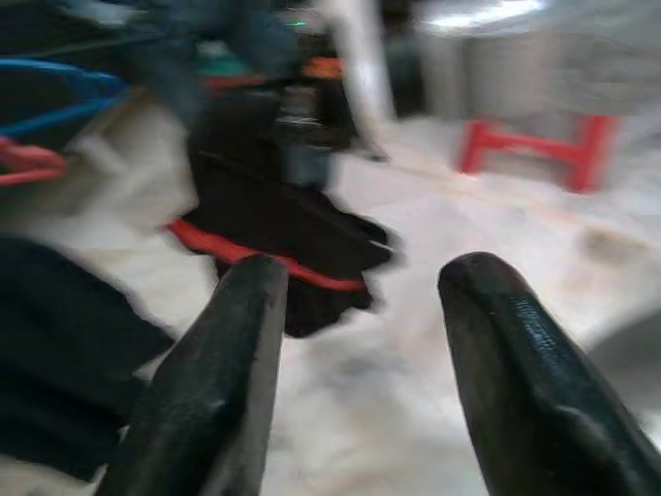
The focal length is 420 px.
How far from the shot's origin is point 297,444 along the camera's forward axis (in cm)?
83.6

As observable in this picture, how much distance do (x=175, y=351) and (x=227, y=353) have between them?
11 millimetres

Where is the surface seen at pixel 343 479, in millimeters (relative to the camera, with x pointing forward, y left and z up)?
(793, -19, -454)

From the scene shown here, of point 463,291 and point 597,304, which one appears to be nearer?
point 463,291

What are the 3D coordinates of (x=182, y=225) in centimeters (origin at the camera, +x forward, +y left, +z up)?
(27.4, 9.9, 1.1)

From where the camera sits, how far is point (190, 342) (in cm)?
6.5

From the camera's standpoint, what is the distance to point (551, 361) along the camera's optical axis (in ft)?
0.201

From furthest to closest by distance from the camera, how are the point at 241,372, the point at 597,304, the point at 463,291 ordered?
the point at 597,304
the point at 463,291
the point at 241,372

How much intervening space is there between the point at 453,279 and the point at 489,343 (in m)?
0.023

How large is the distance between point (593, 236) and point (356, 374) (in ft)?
2.029

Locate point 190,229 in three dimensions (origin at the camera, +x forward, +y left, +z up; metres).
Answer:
(0.272, 0.093, 0.008)

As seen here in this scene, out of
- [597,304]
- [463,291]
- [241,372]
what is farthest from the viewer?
[597,304]

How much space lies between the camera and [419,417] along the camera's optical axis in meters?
0.819

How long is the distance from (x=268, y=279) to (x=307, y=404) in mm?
854

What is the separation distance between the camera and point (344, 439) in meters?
0.823

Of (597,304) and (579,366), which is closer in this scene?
(579,366)

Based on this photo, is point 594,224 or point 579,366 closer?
point 579,366

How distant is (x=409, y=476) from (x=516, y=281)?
32.48 inches

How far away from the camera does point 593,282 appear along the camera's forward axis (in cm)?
89.5

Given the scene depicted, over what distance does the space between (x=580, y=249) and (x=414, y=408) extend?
516 millimetres

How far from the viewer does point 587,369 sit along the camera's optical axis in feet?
0.200

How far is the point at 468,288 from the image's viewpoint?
0.085 metres

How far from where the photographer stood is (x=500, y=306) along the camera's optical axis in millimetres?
74
